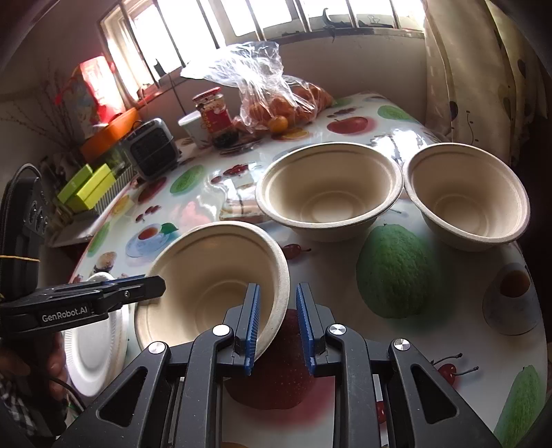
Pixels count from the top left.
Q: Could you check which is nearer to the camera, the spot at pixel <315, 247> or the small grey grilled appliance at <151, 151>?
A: The spot at pixel <315, 247>, it seems.
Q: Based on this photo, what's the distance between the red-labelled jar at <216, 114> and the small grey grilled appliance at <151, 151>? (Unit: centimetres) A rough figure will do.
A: 18 cm
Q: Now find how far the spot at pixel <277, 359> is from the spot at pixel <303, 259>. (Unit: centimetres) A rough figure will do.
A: I'd say 9 cm.
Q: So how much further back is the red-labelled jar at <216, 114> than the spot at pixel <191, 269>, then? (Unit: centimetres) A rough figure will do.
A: Depth difference is 20 cm.
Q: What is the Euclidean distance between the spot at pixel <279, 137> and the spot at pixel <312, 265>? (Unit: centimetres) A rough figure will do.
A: I get 30 cm.
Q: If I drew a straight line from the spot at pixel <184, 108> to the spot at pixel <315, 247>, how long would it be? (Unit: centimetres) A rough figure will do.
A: roughly 73 cm
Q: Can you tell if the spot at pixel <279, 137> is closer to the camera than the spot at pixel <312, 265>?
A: no
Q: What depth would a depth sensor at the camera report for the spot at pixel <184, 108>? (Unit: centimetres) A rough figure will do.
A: The depth is 62 cm.
